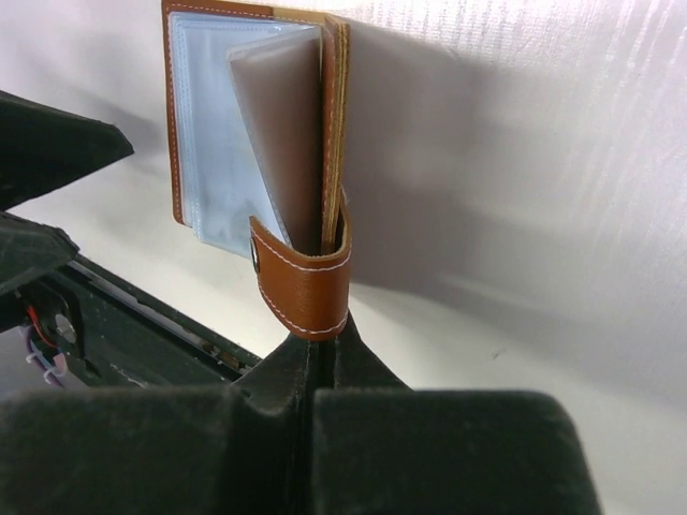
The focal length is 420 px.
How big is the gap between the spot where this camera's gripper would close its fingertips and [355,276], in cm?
3.5

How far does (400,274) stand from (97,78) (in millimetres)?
199

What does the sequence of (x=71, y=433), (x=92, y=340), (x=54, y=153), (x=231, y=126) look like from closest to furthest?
(x=71, y=433) < (x=231, y=126) < (x=54, y=153) < (x=92, y=340)

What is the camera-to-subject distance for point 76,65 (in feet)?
0.767

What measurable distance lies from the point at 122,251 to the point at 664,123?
0.290m

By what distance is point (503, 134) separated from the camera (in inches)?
5.07

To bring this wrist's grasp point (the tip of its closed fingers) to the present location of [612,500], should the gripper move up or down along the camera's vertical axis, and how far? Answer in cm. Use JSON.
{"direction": "down", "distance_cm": 6.9}

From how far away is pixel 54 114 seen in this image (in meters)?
0.181

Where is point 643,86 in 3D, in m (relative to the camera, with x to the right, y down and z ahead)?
(0.076, -0.045, 0.107)

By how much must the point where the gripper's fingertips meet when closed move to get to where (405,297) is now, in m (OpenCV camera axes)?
(0.030, -0.004, 0.022)

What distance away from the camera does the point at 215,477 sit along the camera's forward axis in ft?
0.109

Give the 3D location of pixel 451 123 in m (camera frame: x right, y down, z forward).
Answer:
(0.034, -0.044, 0.136)

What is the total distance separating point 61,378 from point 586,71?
1.733 feet

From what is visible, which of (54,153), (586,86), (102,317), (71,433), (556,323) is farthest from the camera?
(102,317)

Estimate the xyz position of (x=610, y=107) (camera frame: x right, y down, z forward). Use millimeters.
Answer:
(71, -41, 112)

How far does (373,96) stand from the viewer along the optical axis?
0.147 metres

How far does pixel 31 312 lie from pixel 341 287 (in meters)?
0.422

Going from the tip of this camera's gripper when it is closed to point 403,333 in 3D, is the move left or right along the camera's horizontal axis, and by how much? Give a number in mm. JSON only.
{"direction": "right", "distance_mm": 30}

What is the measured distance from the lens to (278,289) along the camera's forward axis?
3.99 inches

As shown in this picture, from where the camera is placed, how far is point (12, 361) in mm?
523

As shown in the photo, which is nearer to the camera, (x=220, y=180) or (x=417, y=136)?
(x=417, y=136)

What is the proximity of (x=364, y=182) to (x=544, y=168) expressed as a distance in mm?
64

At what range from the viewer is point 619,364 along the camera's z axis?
135 millimetres

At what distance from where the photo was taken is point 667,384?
0.424ft

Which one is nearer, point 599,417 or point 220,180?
point 599,417

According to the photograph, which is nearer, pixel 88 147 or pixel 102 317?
pixel 88 147
